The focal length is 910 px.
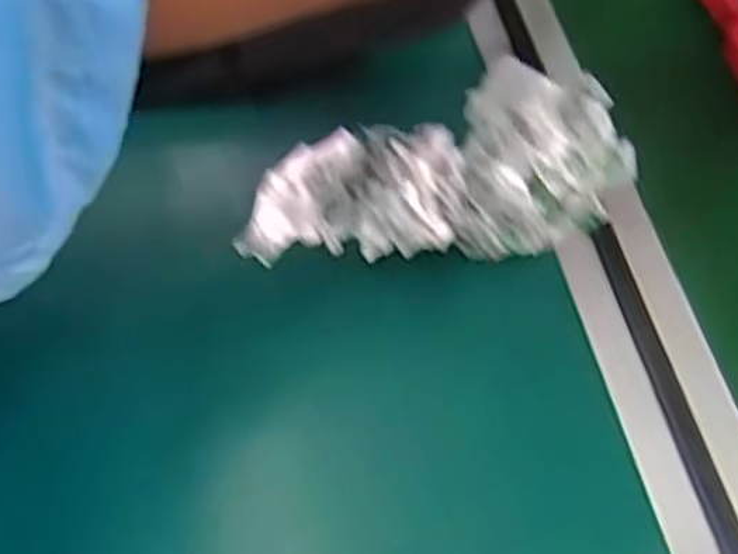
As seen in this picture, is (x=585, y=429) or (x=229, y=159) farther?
(x=585, y=429)

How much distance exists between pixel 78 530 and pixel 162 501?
3.9cm

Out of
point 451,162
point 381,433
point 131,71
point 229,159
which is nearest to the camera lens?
point 131,71

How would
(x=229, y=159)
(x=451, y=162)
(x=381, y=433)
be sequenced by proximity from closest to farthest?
1. (x=451, y=162)
2. (x=229, y=159)
3. (x=381, y=433)

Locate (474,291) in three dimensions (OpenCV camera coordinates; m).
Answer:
(0.049, 0.007, 0.421)

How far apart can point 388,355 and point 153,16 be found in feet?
0.706

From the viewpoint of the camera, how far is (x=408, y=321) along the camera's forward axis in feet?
1.400

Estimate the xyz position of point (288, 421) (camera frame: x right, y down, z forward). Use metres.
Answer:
(-0.038, 0.069, 0.439)

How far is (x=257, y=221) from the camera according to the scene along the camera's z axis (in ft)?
0.987

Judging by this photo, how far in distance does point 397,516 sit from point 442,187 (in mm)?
216

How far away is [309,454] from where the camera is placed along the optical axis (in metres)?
0.448

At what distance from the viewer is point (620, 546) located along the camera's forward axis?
47.0 centimetres

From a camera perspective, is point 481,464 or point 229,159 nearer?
point 229,159

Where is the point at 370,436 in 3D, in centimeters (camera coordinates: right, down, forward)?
(0.1, 7.9, 45.1)

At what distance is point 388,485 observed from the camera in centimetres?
46.0

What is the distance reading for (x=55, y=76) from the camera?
244mm

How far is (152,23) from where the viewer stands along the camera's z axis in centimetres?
26.8

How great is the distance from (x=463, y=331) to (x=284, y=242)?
0.148 meters

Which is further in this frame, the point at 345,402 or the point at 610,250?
the point at 345,402

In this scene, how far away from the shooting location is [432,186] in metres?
0.310

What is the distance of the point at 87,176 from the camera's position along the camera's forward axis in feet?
0.914

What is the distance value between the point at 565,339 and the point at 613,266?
10.6 cm

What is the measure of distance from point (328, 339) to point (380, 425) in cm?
5.7
